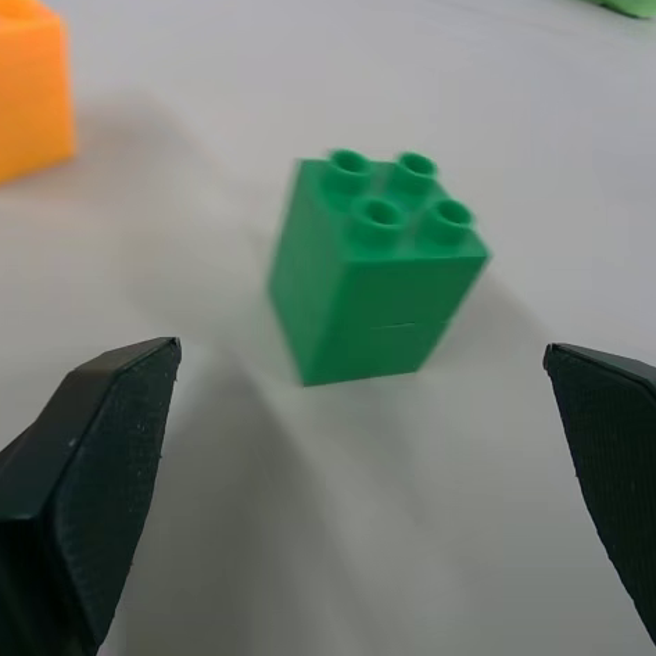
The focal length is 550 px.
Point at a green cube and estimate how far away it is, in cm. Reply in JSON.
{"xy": [373, 286], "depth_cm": 11.0}
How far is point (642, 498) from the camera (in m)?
0.072
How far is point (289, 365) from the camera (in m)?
0.130
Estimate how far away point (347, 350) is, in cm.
12.4
